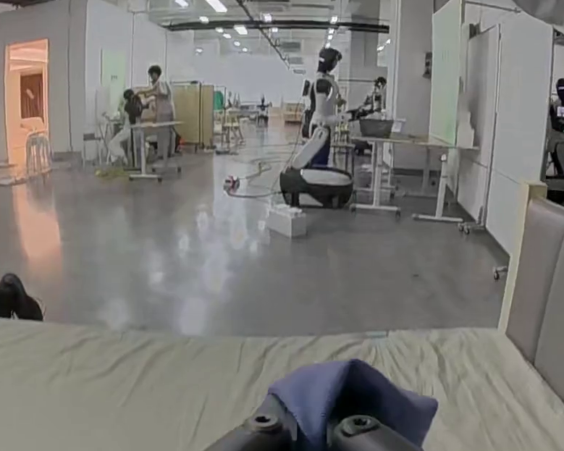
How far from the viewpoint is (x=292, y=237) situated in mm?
3205

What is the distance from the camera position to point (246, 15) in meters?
6.80

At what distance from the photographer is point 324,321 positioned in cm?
198.4

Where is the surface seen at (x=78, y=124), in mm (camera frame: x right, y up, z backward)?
(-3560, 1738, -6496)

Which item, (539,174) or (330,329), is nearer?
(330,329)

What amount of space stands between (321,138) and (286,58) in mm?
3616

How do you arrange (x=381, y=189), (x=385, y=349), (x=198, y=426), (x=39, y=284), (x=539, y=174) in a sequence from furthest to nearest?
(x=381, y=189) → (x=39, y=284) → (x=539, y=174) → (x=385, y=349) → (x=198, y=426)

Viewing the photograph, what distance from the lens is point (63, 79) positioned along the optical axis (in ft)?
20.75

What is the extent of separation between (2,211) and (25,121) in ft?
11.55

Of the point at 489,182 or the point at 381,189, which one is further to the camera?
the point at 381,189

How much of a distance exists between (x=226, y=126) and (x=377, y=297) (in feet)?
17.71

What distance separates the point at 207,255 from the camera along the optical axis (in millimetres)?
2880

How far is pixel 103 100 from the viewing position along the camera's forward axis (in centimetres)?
682.7

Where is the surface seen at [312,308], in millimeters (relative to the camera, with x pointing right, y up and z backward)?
(158, -436, -2137)

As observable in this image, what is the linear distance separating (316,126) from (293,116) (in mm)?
3215

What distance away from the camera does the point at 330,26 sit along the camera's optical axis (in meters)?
6.60

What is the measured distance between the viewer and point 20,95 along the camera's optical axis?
6495 mm

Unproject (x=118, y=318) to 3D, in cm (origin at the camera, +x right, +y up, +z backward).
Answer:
(-85.5, -47.9, -200.7)

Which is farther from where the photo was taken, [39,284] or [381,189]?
[381,189]

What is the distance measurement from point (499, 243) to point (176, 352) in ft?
8.86

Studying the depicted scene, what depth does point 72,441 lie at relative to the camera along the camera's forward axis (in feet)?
1.99

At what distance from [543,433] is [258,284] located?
1.93m

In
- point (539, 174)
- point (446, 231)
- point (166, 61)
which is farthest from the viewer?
point (166, 61)
